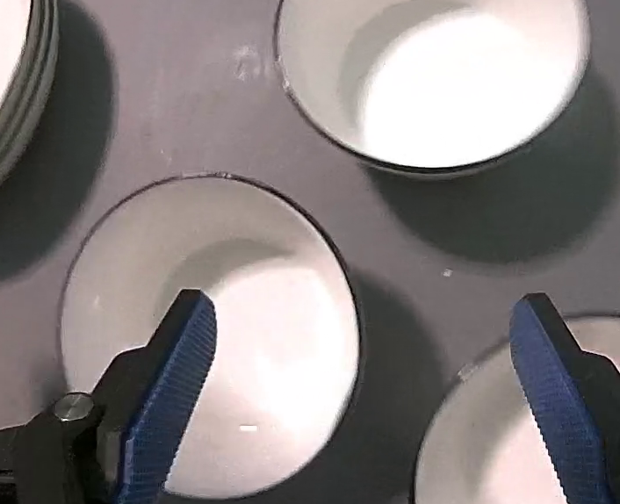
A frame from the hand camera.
Looking through the camera, pixel (279, 404) is about 20.4 cm away.
In the real scene, pixel (5, 220) and pixel (376, 288) are separated by 18.8 cm, point to point.
The depth of pixel (376, 288) is 21.0 cm.
Seen from the camera, pixel (443, 435) lies at a depth of 15.0 cm.
